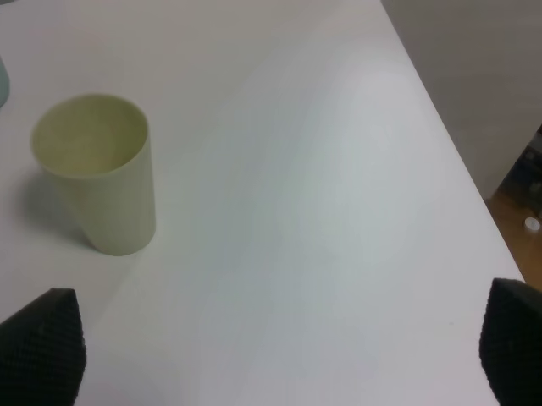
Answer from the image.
**Before I do anything, I need to know how wide the cup at (x=91, y=143) is. Measure in millimeters. No need to be exact. Answer in a sentence.**
The breadth of the cup at (x=91, y=143) is about 64 millimetres.

**Before I go further, how long is the cup at (x=91, y=143)? Measure in millimeters. No need to be exact. Answer in a sentence.**
Based on the photo, the length of the cup at (x=91, y=143) is estimated at 115 millimetres.

**Tell me the distance from the camera to the cup at (x=91, y=143). Measure in millimeters. No need to be exact. Answer in a sentence.**
Relative to the camera, the cup at (x=91, y=143) sits at a depth of 354 millimetres.

